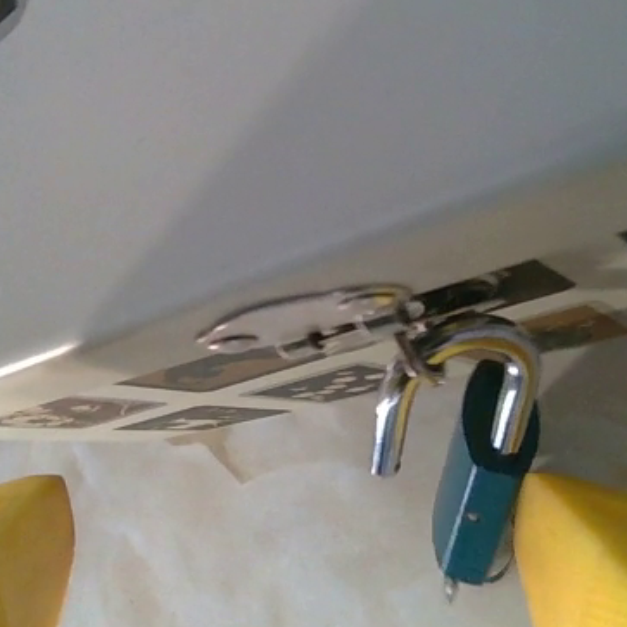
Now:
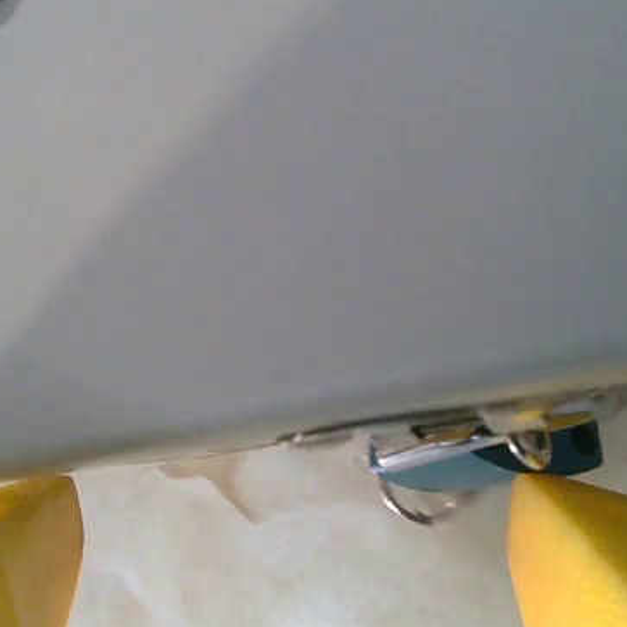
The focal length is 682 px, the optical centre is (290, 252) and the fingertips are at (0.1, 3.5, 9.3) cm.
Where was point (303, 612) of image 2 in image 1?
[281, 560]
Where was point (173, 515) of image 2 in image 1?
[173, 479]
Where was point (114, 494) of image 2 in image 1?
[122, 464]
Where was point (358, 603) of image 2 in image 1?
[329, 550]
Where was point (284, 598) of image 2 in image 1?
[265, 548]
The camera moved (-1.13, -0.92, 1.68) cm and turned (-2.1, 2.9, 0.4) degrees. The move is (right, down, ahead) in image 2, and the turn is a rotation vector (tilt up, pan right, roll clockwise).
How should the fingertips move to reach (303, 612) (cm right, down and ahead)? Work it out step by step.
Match in image 1: (281, 560)
Lens distortion: small
Corrected for the turn = (281, 560) rotated by (2.1, -2.9, -0.4) degrees = (249, 531)
Shift in y = 531 - 612 = -81 px
Pixels from centre = 531 - 252 = 279 px
Depth = (focal length * move down - pixels from centre * move ahead) / shift = (682 * (-0.92) - 279 * 1.68) / (-81) = (-627.44 - 468.72) / (-81) = -1096.16 / (-81) = 13.5 cm
Right of the camera = (x - centre x) * depth / focal length = (303 - 290) * 13.5 / 682 = 0.3 cm
Down from the camera = (y - centre y) * depth / focal length = (612 - 252) * 13.5 / 682 = 7.1 cm
From the fingertips = (right, down, depth) - fingertips = (0.3, 7.1, 13.5) - (0.1, 3.5, 9.3) = (0.2, 3.6, 4.2) cm
Between the fingers? no
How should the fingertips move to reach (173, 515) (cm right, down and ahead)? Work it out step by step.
Match in image 1: (173, 479)
Lens distortion: small
Corrected for the turn = (173, 479) rotated by (2.1, -2.9, -0.4) degrees = (140, 455)
Shift in y = 455 - 515 = -60 px
Pixels from centre = 455 - 252 = 203 px
Depth = (focal length * move down - pixels from centre * move ahead) / shift = (682 * (-0.92) - 203 * 1.68) / (-60) = (-627.44 - 341.04) / (-60) = -968.48 / (-60) = 16.1 cm
Right of the camera = (x - centre x) * depth / focal length = (173 - 290) * 16.1 / 682 = -2.8 cm
Down from the camera = (y - centre y) * depth / focal length = (515 - 252) * 16.1 / 682 = 6.2 cm
From the fingertips = (right, down, depth) - fingertips = (-2.8, 6.2, 16.1) - (0.1, 3.5, 9.3) = (-2.9, 2.7, 6.8) cm
Between the fingers? no
